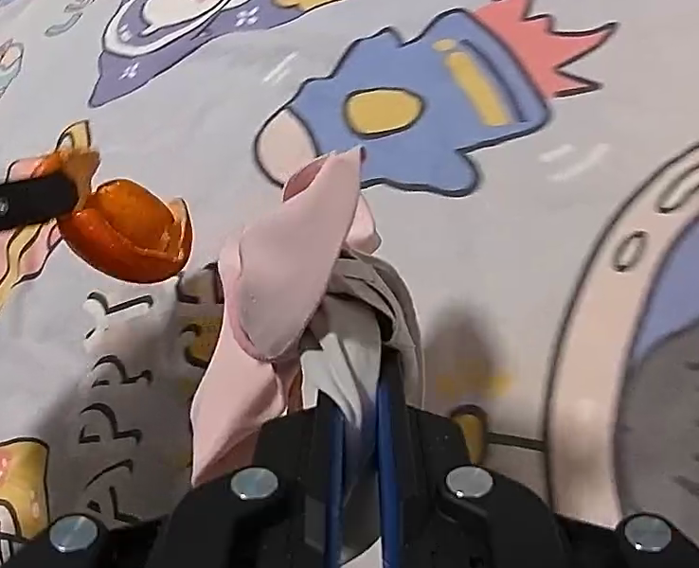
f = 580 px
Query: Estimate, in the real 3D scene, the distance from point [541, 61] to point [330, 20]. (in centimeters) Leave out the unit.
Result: 15.6
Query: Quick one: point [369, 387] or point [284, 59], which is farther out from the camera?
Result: point [284, 59]
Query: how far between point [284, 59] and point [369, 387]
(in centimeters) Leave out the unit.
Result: 30.4
